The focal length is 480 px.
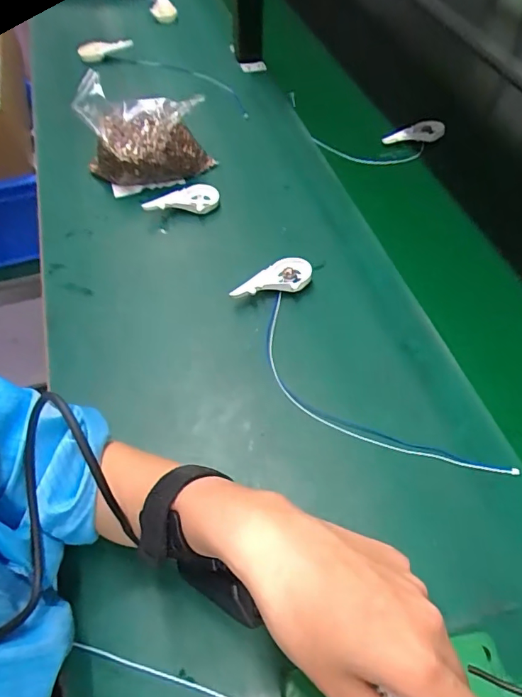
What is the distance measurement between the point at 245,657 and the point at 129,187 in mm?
568

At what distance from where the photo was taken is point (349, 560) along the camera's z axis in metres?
0.210

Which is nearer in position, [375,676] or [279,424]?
[375,676]

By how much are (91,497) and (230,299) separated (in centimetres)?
27.1

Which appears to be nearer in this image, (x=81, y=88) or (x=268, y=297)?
(x=268, y=297)

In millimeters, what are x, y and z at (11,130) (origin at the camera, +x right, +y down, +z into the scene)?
(-423, -369, 808)

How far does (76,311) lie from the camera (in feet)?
1.723

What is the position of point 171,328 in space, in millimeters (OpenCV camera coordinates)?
(-97, -21, 514)

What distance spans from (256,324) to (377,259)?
6.70 inches

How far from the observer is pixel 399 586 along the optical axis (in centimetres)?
21.1

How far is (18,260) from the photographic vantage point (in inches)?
35.15

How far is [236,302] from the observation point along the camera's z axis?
1.709ft

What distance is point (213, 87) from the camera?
32.41 inches

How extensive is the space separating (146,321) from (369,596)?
386 millimetres

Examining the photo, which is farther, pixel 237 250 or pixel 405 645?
pixel 237 250

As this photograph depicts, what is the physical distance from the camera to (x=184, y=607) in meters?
0.348

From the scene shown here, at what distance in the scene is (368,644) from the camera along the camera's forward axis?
191mm

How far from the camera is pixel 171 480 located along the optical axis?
272mm

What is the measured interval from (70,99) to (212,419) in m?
0.497

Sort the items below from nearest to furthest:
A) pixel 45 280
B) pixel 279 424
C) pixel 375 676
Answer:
pixel 375 676
pixel 279 424
pixel 45 280

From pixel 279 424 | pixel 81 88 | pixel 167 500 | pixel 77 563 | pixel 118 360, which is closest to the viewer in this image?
pixel 167 500

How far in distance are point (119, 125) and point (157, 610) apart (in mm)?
599

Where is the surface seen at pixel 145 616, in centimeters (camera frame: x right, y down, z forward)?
(-8.3, 19.4, 34.4)
